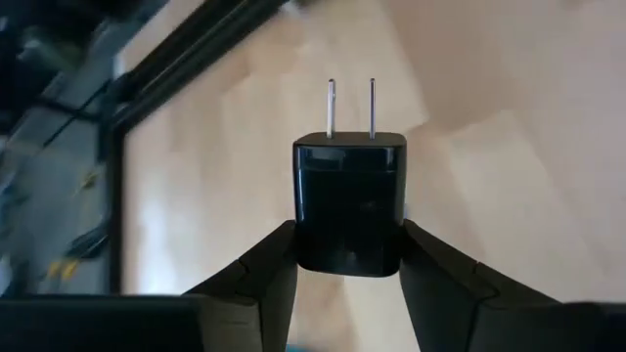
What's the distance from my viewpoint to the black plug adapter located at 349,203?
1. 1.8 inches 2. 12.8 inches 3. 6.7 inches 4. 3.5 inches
4

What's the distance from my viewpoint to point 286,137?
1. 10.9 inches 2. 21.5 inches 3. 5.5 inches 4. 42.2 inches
1

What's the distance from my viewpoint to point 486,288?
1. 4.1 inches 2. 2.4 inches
2

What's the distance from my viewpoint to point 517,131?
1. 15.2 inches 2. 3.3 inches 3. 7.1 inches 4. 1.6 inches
3

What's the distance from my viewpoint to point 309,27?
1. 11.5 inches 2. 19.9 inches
1

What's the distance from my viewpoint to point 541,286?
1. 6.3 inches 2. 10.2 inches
1

